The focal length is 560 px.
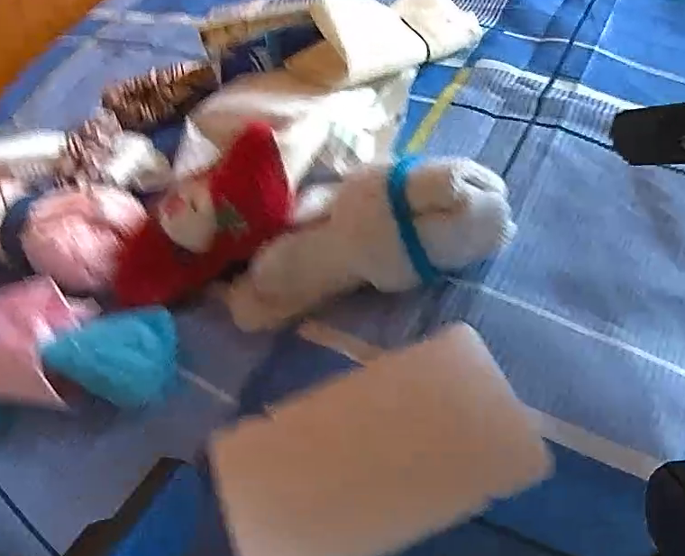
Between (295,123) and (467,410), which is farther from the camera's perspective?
(295,123)

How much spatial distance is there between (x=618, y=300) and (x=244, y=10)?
23.3cm

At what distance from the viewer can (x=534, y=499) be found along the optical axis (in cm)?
15.5

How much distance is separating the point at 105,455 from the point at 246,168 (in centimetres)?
12.4

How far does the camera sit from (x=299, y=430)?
0.557 feet

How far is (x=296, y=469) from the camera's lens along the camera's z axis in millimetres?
163

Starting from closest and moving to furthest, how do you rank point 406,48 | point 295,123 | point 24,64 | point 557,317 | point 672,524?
point 672,524
point 557,317
point 295,123
point 406,48
point 24,64

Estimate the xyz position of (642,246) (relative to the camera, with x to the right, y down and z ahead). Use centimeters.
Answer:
(11.8, -1.4, 19.6)

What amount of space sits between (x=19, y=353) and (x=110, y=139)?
0.124 meters

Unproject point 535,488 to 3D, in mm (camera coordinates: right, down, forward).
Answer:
(59, 66, 157)

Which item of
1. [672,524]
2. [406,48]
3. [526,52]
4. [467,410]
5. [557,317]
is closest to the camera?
[672,524]

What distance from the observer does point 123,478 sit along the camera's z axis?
191 millimetres

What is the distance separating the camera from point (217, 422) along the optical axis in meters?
0.197

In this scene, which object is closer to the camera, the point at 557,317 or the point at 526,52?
the point at 557,317

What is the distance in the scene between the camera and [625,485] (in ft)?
0.494

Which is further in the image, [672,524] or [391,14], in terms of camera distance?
[391,14]

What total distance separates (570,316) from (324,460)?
3.96 inches

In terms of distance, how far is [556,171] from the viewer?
225mm

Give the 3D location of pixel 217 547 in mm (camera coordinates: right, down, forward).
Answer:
(-45, 89, 168)

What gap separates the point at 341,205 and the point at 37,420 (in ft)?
0.535

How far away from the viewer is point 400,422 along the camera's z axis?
0.164m

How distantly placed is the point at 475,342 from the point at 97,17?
1.478ft

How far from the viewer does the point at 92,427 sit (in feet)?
0.677
